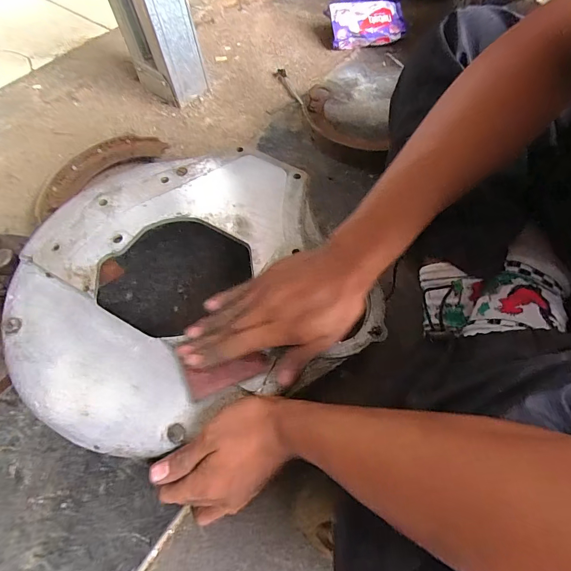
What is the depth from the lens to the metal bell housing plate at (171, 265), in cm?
41.5
